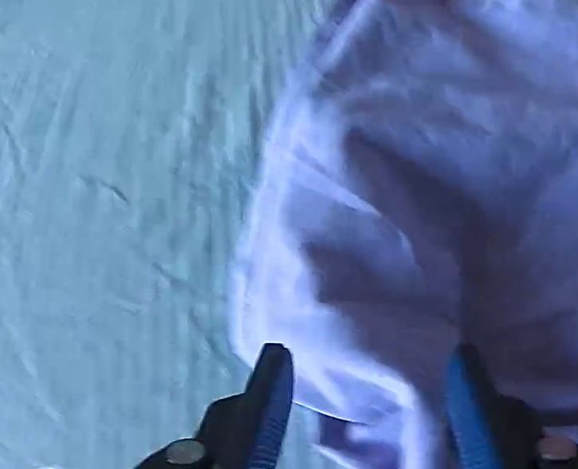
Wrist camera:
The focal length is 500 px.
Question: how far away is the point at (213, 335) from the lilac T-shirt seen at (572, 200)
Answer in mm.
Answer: Somewhere around 186 millimetres.

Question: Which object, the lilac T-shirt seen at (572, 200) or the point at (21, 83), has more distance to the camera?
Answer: The point at (21, 83) is deeper.

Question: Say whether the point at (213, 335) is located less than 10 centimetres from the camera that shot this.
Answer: No

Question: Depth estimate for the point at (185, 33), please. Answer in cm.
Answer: Looks like 31.9 centimetres.

